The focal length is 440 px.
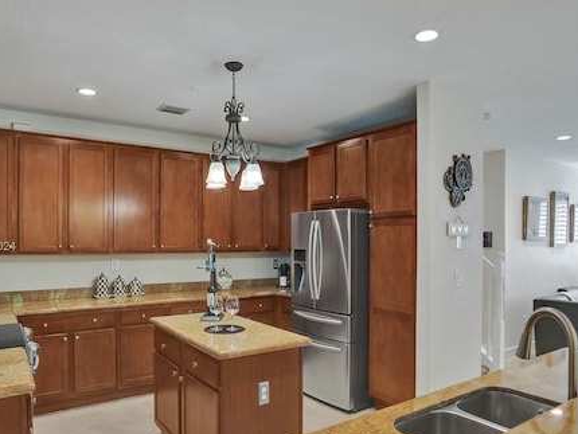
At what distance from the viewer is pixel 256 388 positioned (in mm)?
2431

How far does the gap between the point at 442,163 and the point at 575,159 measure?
13.6 ft

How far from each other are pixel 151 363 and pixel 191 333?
179 cm

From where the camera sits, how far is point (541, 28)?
100 inches

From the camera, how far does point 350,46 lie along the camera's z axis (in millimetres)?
2727

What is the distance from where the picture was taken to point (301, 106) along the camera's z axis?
3.95 m

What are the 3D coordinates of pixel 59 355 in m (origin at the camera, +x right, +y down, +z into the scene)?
(-1.97, 1.19, 3.62)

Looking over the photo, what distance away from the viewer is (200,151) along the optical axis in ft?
16.6

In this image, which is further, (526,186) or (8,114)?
(526,186)

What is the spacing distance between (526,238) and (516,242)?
0.18 metres

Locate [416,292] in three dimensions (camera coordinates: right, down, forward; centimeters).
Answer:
(99, 60, 343)

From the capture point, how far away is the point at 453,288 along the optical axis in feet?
11.3

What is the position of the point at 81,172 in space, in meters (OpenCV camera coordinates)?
(-1.98, -0.41, 4.13)

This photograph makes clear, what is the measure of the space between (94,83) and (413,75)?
7.74 feet

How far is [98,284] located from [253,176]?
2462 mm

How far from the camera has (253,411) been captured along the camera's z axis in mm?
2411

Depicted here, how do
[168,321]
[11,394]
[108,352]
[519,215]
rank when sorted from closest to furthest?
[11,394], [168,321], [108,352], [519,215]

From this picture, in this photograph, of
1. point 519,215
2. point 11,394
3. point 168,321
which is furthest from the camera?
point 519,215

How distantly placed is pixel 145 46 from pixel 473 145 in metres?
2.57

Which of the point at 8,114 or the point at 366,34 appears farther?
the point at 8,114

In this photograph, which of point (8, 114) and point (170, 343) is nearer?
point (170, 343)

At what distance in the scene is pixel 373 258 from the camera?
384cm

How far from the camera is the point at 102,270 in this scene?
14.5ft
